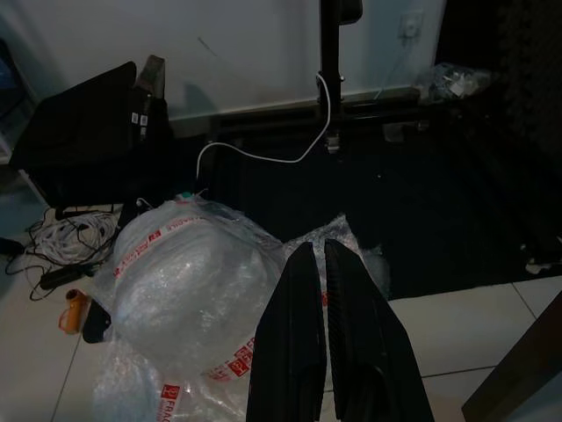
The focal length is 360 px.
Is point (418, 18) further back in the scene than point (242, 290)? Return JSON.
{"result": true}

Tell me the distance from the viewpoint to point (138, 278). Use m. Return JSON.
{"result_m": 0.561}

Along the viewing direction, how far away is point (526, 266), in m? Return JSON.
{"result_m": 0.800}

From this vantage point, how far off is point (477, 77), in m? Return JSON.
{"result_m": 1.069}

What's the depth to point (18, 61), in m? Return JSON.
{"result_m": 1.088}

